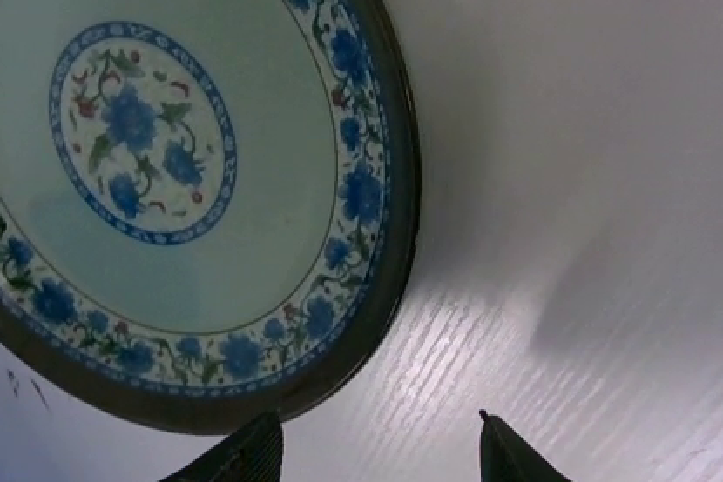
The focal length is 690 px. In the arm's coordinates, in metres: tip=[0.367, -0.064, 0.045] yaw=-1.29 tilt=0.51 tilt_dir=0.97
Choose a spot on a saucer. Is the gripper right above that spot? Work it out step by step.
Saucer: pixel (143, 140)
Going straight down, the gripper lands at: (423, 366)
Offset right in the image ≈ -0.070 m
Offset up in the image ≈ 0.053 m
Image right, in the arm's axes = (cos(yaw), sin(yaw)) = (cos(-1.29), sin(-1.29)) = (0.277, -0.961)
Image up, in the arm's axes = (-sin(yaw), cos(yaw)) = (0.961, 0.277)
Move = offset right * image right + offset up * image up = -0.070 * (0.277, -0.961) + 0.053 * (0.961, 0.277) = (0.032, 0.082) m
New position = tip + move = (0.367, -0.064) + (0.032, 0.082) = (0.399, 0.018) m
Length of the move = sqrt(0.032^2 + 0.082^2) = 0.088 m
Lined up (within 0.02 m)? 0.088 >= 0.02, so no
